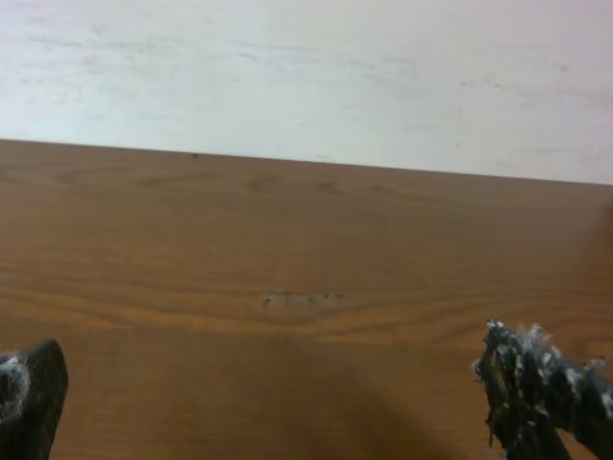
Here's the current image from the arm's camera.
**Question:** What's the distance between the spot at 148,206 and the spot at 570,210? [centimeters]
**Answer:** 55.4 centimeters

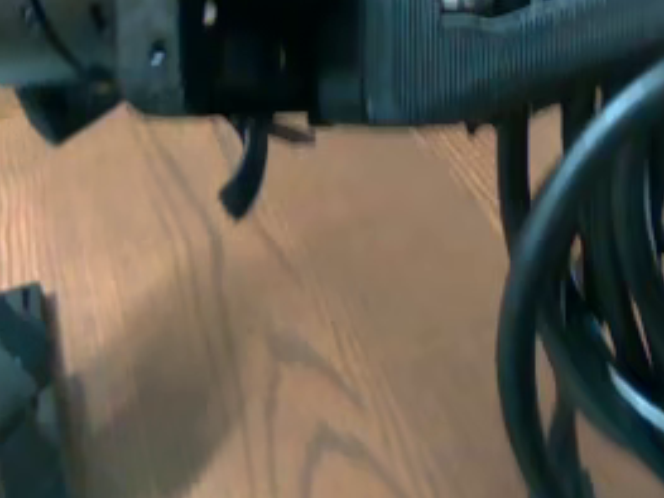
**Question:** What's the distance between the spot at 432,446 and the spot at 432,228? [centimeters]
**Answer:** 23.9 centimeters

